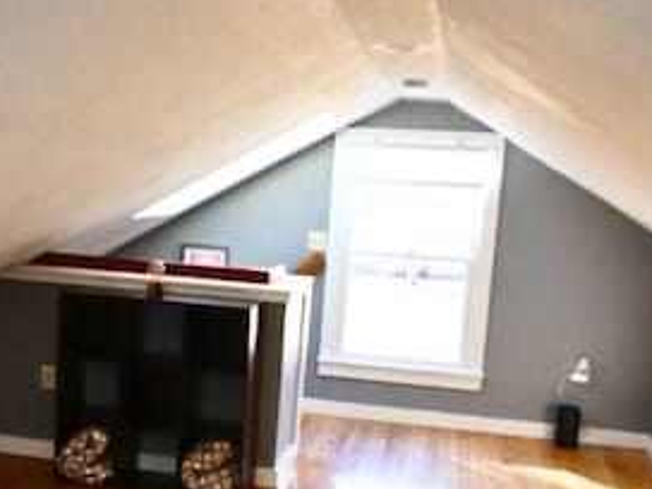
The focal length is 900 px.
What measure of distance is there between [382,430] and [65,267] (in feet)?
7.63

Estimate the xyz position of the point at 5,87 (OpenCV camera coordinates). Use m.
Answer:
(-0.81, -0.40, 2.24)

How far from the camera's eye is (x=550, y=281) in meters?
5.81

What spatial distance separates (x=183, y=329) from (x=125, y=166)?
3.37 feet

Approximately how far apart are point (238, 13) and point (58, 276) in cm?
226

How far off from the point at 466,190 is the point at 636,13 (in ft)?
14.0

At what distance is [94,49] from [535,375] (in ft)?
13.8

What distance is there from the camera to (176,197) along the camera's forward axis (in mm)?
5752

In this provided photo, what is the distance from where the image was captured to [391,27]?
321cm

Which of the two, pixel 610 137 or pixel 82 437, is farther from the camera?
pixel 82 437

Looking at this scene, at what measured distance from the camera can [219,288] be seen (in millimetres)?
4198

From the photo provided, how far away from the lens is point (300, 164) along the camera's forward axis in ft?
19.5

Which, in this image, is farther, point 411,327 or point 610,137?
point 411,327

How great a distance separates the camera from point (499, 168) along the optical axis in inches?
229

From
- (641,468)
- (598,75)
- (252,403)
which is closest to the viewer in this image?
(598,75)

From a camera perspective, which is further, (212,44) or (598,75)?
(212,44)

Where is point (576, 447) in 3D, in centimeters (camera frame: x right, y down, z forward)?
(151, 125, 565)

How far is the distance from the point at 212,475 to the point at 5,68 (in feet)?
8.14

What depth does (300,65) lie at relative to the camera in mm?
3513

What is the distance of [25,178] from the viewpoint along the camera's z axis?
121 inches

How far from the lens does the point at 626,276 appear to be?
576cm

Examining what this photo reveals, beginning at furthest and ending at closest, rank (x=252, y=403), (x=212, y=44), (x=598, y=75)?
(x=252, y=403)
(x=212, y=44)
(x=598, y=75)

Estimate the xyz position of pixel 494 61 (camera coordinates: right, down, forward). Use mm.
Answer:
(538, -588, 3092)
